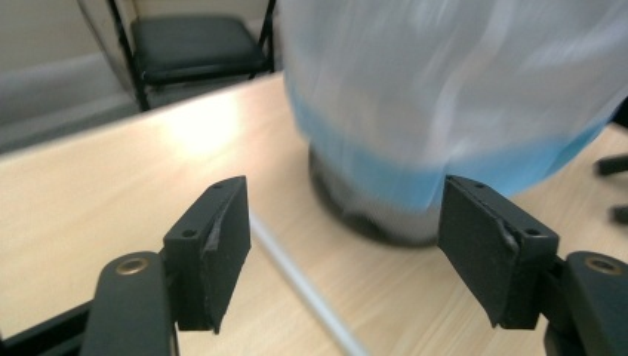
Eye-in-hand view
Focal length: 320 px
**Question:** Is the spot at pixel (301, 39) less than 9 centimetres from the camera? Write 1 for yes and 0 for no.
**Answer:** 0

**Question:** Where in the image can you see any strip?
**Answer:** (304, 285)

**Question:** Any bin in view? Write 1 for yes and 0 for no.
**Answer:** 1

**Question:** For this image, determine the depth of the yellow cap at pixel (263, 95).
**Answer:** Not visible

